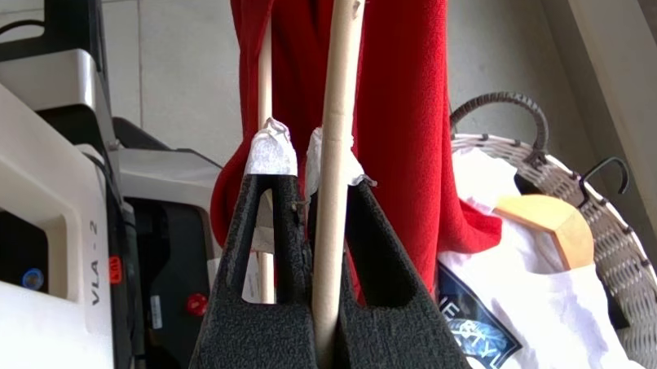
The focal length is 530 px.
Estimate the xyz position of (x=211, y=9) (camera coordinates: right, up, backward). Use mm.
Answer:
(-258, 387, -1115)

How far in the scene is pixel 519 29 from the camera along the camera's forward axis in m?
1.144

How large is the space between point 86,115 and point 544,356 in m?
0.510

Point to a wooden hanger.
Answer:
(555, 226)

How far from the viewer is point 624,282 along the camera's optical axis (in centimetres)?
66.3

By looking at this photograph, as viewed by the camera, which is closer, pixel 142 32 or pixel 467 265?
pixel 467 265

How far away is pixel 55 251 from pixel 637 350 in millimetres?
622

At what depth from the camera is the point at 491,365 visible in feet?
1.916

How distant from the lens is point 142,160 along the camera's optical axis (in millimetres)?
734

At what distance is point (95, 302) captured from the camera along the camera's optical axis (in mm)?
348

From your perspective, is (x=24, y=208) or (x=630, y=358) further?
(x=630, y=358)

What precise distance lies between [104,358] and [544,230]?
50.5 centimetres

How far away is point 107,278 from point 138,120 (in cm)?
70.0

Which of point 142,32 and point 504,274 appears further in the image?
point 142,32

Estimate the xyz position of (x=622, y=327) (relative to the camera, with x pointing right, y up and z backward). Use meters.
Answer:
(0.341, -0.166, -0.669)

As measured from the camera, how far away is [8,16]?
44.2 centimetres

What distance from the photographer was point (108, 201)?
40.4cm

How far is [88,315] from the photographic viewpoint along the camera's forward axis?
332 millimetres
